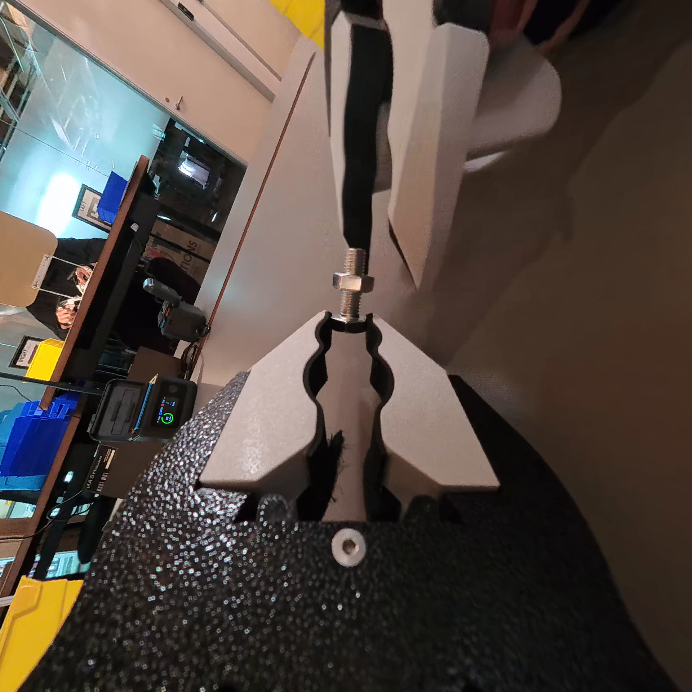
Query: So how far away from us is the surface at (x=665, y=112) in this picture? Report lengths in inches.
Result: 3.8 inches
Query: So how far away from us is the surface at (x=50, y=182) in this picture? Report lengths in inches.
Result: 106.5 inches
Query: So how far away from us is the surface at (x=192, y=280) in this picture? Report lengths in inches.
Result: 79.6 inches
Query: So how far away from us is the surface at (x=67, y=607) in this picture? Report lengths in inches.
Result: 7.6 inches
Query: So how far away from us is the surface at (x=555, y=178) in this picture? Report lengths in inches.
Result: 4.6 inches
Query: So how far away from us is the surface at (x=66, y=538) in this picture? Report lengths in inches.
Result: 81.0 inches
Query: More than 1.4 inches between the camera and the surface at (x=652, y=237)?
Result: Yep
